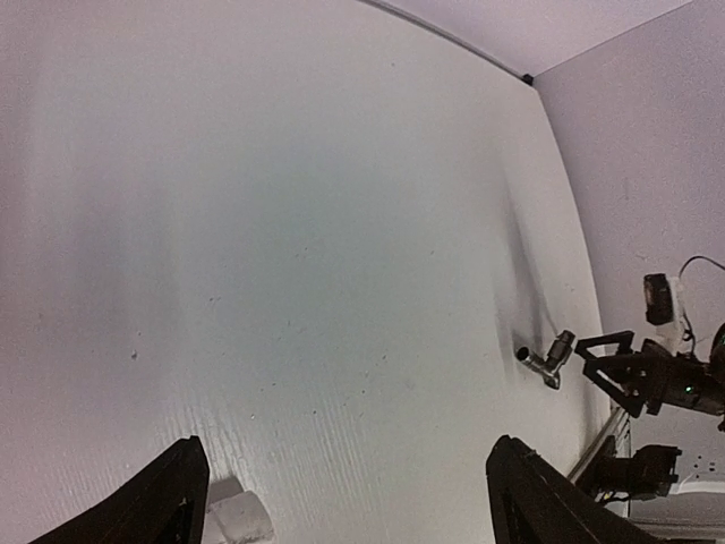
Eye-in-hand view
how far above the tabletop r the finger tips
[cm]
16.3
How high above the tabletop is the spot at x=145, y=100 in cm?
0.0
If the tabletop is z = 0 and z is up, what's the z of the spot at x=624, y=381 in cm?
13.3
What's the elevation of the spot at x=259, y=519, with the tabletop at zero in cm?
3.7
